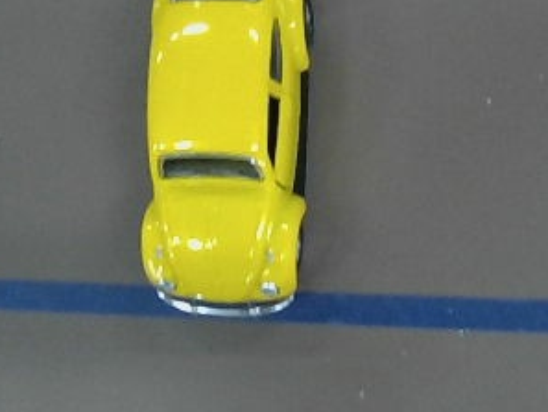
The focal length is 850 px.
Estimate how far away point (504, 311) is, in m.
0.256
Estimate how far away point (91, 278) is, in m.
0.274
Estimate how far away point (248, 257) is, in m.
0.238
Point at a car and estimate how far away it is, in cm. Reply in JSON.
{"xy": [229, 17], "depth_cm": 23.5}
